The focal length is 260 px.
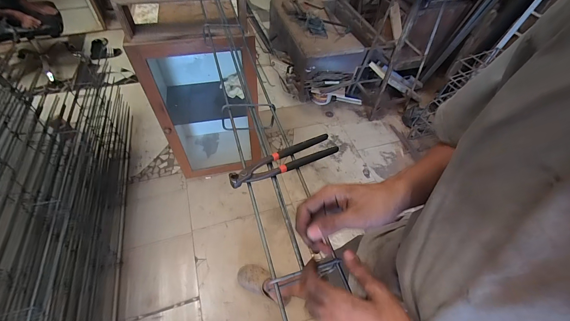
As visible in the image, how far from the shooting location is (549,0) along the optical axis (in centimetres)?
168.5

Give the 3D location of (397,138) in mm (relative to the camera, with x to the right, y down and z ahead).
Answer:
(890, -173, 2059)

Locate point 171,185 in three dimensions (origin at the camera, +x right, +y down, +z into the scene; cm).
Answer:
(-71.6, 15.9, 163.5)

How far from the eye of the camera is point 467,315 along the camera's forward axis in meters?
0.237

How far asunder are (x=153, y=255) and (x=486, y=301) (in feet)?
4.933

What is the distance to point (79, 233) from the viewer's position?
1.164m

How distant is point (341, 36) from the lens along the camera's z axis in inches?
82.58

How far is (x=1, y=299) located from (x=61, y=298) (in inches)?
7.95

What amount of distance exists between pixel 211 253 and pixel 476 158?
1.375m

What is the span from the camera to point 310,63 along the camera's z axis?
1.944m

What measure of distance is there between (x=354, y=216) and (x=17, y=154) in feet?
5.136

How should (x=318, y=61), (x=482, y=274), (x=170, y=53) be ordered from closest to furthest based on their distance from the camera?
(x=482, y=274) → (x=170, y=53) → (x=318, y=61)

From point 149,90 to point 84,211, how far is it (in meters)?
0.701

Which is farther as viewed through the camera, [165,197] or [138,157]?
[138,157]

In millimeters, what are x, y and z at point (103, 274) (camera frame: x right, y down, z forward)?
(-869, 543, 1236)

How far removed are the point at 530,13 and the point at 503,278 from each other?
2.331 m

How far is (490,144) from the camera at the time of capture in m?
0.247

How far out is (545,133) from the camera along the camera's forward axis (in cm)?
20.8

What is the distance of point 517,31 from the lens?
5.901ft

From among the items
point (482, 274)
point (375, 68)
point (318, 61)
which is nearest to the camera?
point (482, 274)

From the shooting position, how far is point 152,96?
1196mm

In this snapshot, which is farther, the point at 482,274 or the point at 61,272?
the point at 61,272
